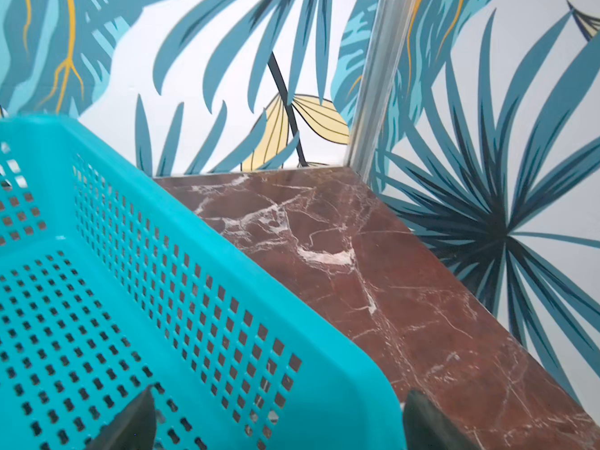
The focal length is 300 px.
Q1. What's the camera's distance to the surface at (418, 180)?
A1. About 17.6 inches

Q2. What's the camera's distance to the surface at (100, 382)?
A2. About 7.8 inches

Q3. What's the camera's distance to the surface at (47, 273)?
A3. About 10.3 inches

Q4. What's the camera's distance to the surface at (501, 281)?
A4. About 13.6 inches

